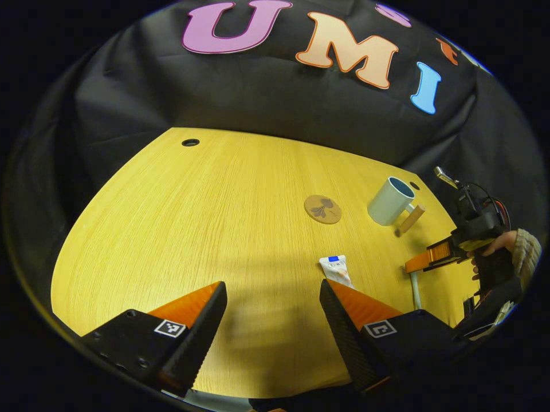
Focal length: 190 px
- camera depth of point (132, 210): 258mm
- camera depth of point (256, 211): 327mm
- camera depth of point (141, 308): 152mm
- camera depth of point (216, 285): 130mm
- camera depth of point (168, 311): 82mm
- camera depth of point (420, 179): 671mm
